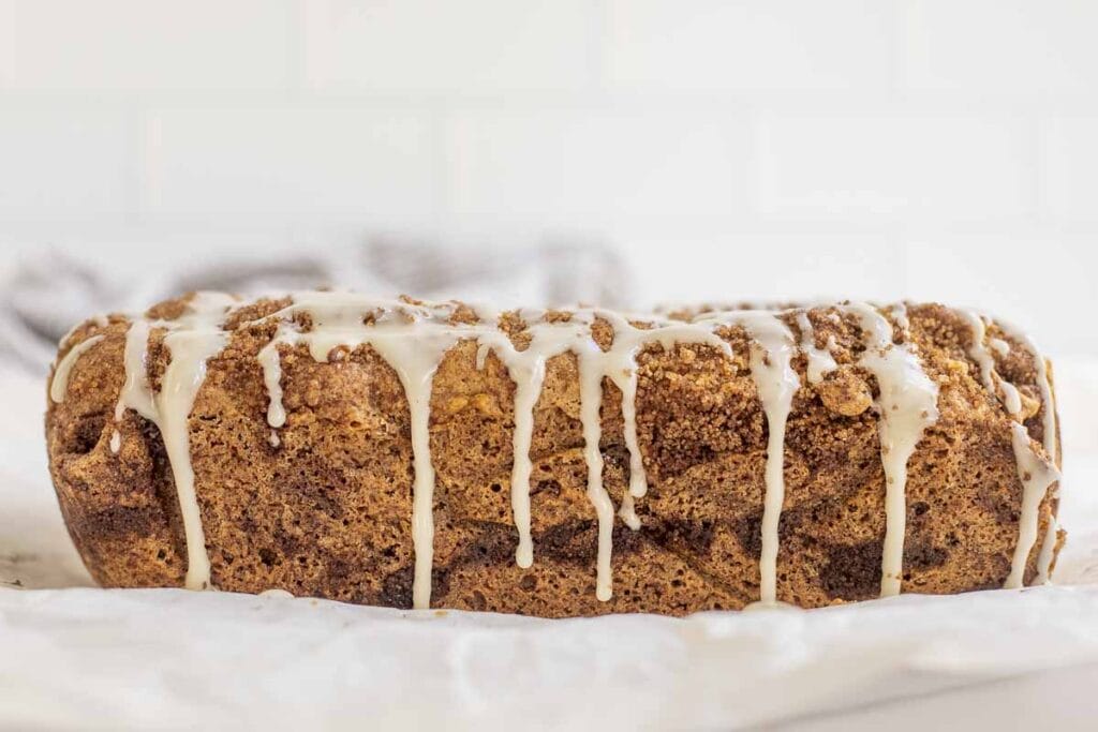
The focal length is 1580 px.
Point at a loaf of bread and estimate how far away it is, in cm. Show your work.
Pixel: (553, 453)
Endpoints: (54, 446), (1053, 461)
Size in pixels = sqrt((1053 - 54)^2 + (461 - 446)^2) = 999 px
Real size: about 22.0 cm
Distance from the camera = focal length * real size / size in pixels = 1580 * 22.0 / 999 = 34.8 cm
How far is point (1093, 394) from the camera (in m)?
0.52
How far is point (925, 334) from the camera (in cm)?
35.3
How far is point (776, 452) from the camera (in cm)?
34.2
